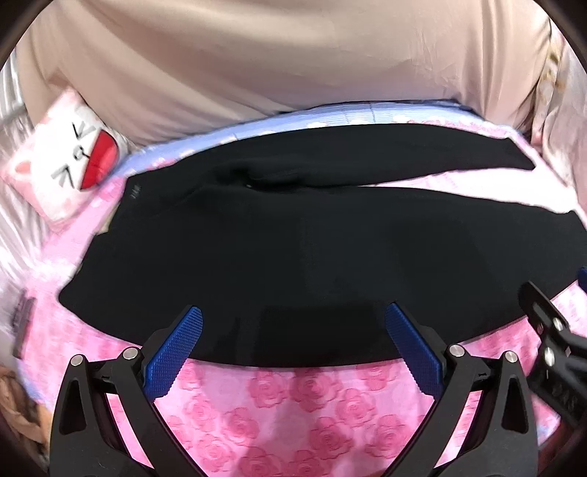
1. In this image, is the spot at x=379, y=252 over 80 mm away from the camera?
Yep.
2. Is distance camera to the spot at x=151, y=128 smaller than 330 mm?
Nope.
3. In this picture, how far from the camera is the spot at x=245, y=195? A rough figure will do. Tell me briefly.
About 262 mm.
